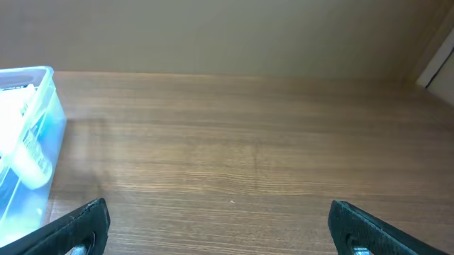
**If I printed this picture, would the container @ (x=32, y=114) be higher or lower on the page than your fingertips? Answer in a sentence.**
In the picture, the container @ (x=32, y=114) appears higher than the fingertips.

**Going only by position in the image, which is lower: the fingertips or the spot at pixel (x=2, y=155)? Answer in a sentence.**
In the image, the fingertips appear lower than the spot at pixel (x=2, y=155).

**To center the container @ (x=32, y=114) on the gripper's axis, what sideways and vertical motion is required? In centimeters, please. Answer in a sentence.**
It's 22.7 centimetres left and 2.7 centimetres down in the gripper's frame.

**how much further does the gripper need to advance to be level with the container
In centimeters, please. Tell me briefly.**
Approximately 17.5 centimetres.

